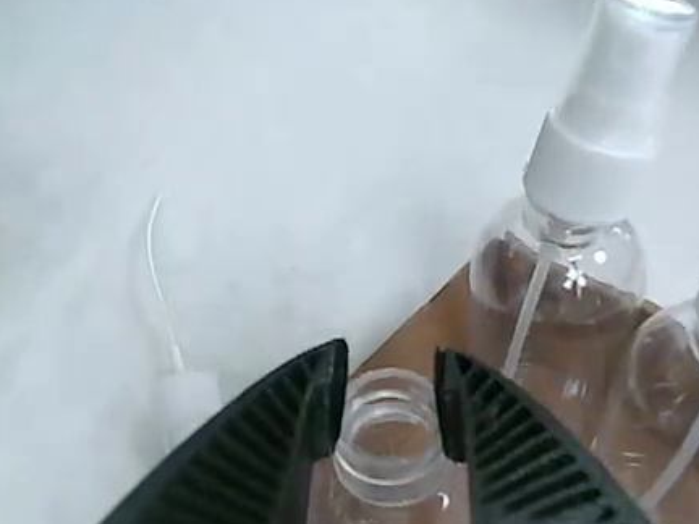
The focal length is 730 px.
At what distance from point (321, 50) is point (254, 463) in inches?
12.71

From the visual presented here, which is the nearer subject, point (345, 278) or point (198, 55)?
point (345, 278)

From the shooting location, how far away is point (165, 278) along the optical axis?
30.0 cm

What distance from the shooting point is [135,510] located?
0.093 metres

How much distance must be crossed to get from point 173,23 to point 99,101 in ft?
0.235

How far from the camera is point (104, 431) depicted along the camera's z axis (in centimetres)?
25.9

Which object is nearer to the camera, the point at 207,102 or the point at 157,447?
the point at 157,447

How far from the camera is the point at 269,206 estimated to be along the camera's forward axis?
323 mm

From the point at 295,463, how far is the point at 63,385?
190 mm

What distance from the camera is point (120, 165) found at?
1.137 ft

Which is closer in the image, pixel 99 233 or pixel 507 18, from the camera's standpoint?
pixel 99 233

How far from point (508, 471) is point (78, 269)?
0.812 ft

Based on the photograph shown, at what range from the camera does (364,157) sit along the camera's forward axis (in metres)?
0.339

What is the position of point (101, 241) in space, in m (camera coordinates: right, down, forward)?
(-0.103, -0.008, 0.316)

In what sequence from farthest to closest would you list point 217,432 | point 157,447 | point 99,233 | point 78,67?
point 78,67, point 99,233, point 157,447, point 217,432

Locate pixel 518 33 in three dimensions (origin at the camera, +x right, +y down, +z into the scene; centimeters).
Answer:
(9.2, -12.5, 39.4)

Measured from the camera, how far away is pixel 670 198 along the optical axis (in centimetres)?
30.9

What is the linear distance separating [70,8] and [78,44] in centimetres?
3.8

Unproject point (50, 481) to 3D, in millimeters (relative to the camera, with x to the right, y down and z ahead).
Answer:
(-98, 72, 249)

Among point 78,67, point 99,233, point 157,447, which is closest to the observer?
point 157,447

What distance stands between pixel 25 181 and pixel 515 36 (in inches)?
10.05

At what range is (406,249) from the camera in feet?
0.988

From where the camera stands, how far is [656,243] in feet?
0.962
